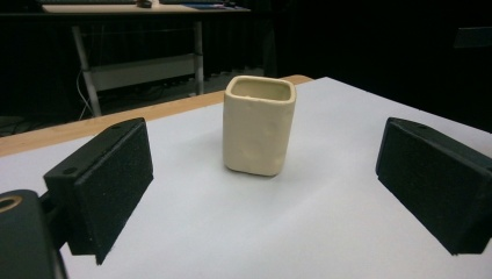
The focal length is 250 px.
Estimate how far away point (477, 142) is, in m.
0.439
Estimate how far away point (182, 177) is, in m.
0.323
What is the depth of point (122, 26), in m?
1.835
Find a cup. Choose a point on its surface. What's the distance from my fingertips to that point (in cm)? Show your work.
Where the fingertips would meet: at (268, 144), depth ≈ 11.2 cm
Cup: at (259, 123), depth ≈ 28.7 cm
Forward = object depth − fingertip depth = 28.7 − 11.2 = 17.5 cm
Right of the fingertips ≈ 0.5 cm
Down from the fingertips ≈ -2.0 cm
Distance = √(forward² + right² + down²) = √(17.5² + 0.5² + (-2.0)²) = 17.6 cm
